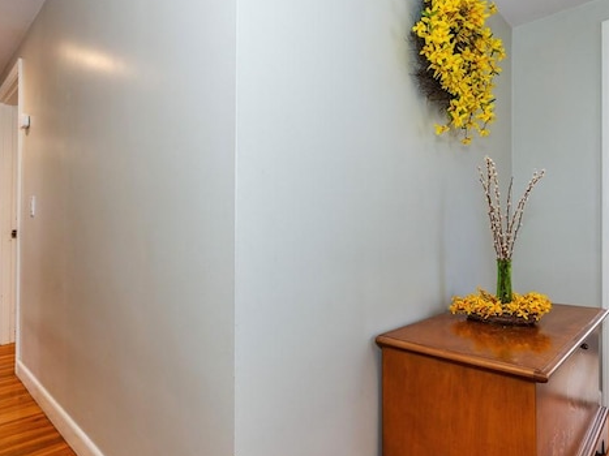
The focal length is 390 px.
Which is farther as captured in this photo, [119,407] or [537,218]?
[537,218]

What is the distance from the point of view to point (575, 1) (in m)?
2.26

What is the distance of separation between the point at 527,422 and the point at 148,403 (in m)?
1.09

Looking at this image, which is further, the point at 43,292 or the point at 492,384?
the point at 43,292

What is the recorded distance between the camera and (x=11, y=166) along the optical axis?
10.6 feet

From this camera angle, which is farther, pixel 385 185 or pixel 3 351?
pixel 3 351

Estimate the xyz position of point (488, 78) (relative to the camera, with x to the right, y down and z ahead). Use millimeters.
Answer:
(762, -623, 1685)

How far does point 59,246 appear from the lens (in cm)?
184

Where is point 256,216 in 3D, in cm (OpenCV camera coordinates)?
(-12, -3, 95)

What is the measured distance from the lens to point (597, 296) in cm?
227

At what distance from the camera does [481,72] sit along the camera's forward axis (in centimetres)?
164

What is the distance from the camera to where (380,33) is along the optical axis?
1.37 meters

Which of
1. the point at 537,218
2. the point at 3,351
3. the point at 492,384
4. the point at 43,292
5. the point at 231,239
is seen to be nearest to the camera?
the point at 231,239

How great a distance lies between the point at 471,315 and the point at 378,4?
120cm

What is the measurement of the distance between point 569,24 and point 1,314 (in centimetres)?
460

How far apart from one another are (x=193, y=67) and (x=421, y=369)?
112 centimetres

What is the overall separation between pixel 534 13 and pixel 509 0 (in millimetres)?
248

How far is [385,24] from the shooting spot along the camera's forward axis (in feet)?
4.56

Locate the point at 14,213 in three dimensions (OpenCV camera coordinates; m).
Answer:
(-2.49, -0.13, 3.24)

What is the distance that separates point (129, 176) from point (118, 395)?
776 millimetres

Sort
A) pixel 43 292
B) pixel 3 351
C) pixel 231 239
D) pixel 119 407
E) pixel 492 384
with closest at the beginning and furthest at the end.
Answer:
pixel 231 239 < pixel 492 384 < pixel 119 407 < pixel 43 292 < pixel 3 351

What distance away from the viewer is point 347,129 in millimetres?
1231

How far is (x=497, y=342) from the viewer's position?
1299mm
